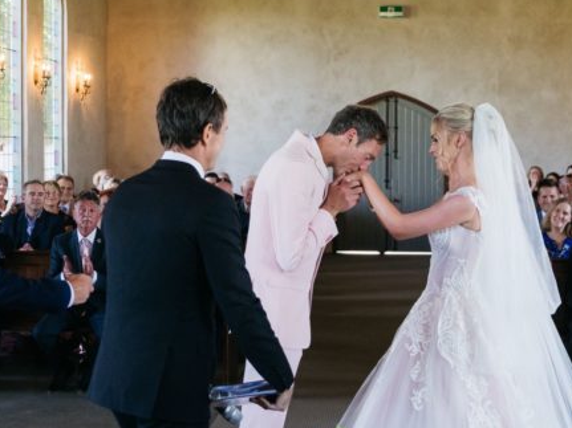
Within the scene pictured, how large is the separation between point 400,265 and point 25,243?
6.67 meters

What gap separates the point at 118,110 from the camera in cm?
1671

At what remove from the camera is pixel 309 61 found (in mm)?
16277

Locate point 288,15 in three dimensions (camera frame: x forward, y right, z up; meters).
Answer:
(16.26, 0.05, 3.16)

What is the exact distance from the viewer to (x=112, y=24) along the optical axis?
16575mm

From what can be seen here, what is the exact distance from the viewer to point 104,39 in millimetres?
16433

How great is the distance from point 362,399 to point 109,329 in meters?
1.84

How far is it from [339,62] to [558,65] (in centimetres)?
345

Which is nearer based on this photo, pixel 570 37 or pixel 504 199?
pixel 504 199

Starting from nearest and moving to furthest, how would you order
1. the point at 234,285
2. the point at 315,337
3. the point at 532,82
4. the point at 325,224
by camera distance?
the point at 234,285, the point at 325,224, the point at 315,337, the point at 532,82

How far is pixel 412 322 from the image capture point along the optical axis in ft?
13.9

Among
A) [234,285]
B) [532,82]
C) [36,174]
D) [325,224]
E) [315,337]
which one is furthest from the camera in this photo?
[532,82]

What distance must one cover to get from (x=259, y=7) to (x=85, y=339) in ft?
33.6

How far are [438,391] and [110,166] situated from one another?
13.1m

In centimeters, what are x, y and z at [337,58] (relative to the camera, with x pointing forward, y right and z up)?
(1624, 83, 247)

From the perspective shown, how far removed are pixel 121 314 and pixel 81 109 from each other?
1308cm

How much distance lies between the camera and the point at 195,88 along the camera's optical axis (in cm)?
277

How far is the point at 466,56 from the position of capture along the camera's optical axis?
16024 millimetres

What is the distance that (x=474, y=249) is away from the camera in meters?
4.11

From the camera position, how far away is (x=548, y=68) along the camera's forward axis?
51.9ft

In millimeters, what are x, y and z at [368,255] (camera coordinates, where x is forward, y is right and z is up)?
(16232, 1310, -650)

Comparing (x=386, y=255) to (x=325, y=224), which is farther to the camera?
(x=386, y=255)

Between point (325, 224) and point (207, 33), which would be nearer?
point (325, 224)
